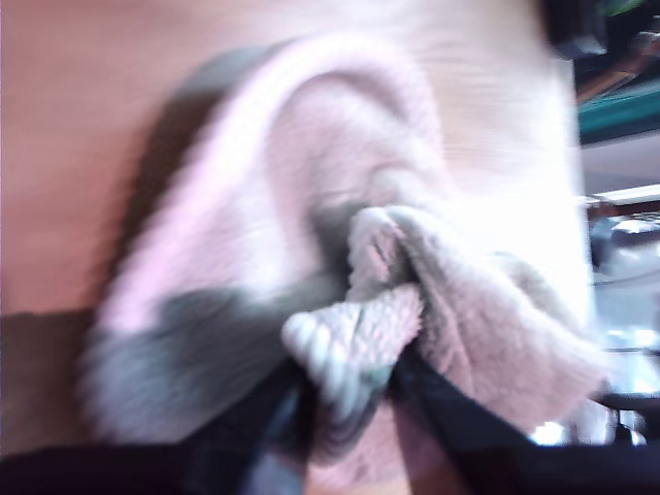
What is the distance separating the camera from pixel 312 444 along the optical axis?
10.7cm

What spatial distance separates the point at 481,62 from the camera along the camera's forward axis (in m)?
0.362

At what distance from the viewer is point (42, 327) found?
106mm

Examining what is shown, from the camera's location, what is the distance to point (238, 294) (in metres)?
0.141

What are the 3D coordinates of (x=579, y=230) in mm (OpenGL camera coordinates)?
(314, 29, -609)

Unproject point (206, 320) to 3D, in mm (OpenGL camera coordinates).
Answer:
(-37, -19, -134)

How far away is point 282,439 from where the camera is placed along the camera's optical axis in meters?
0.091

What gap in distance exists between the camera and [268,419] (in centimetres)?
8.8

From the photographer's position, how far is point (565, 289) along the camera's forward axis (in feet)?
1.718

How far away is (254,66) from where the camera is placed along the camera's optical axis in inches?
6.40

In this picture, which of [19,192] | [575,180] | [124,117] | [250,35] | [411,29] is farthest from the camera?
[575,180]

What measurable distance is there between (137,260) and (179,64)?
0.062 m

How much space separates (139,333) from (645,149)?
1842 millimetres

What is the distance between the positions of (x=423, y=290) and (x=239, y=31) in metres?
0.111

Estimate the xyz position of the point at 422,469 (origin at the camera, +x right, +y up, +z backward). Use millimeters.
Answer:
(18, -45, -97)

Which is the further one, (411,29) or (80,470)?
(411,29)

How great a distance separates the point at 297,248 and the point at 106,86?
0.073m

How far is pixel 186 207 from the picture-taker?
0.129m

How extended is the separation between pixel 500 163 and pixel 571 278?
24.7cm

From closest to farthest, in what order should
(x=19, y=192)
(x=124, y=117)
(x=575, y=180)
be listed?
(x=19, y=192) < (x=124, y=117) < (x=575, y=180)

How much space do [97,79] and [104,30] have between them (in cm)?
1.4

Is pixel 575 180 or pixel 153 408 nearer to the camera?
pixel 153 408

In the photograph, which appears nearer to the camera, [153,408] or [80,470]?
[80,470]
